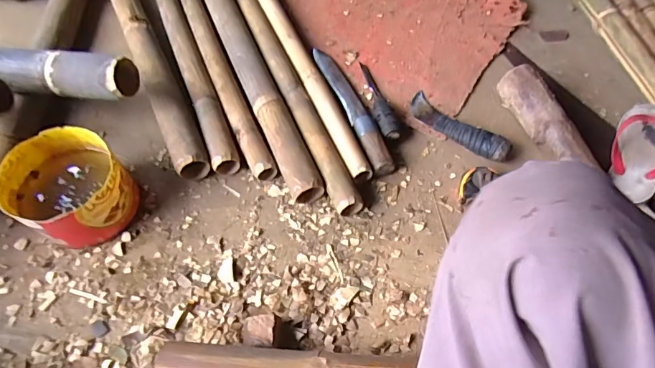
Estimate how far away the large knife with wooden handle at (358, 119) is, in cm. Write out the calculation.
Endpoints: (318, 48), (386, 174)
Physical span: about 26.5 cm
Span in the image = sqrt((386 - 318)^2 + (174 - 48)^2) = 143 px
Focal length: about 430 px
Distance from the camera = focal length * physical span / span in the image = 430 * 26.5 / 143 = 79.7 cm
